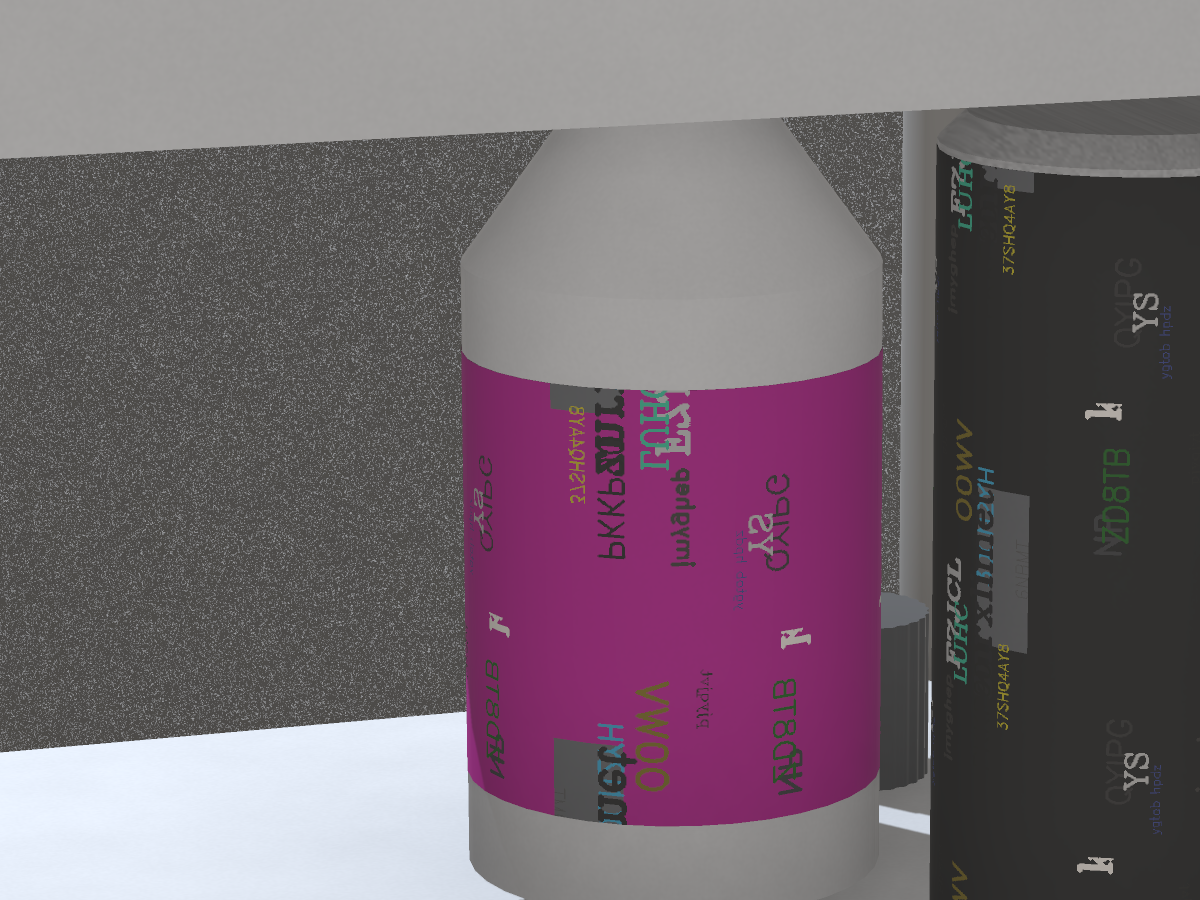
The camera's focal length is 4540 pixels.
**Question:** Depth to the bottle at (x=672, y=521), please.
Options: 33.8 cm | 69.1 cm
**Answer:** 69.1 cm

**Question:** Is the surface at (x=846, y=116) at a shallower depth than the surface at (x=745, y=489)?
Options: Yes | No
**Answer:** No

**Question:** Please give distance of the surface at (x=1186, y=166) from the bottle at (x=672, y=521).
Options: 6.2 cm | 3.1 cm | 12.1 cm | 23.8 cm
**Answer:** 12.1 cm

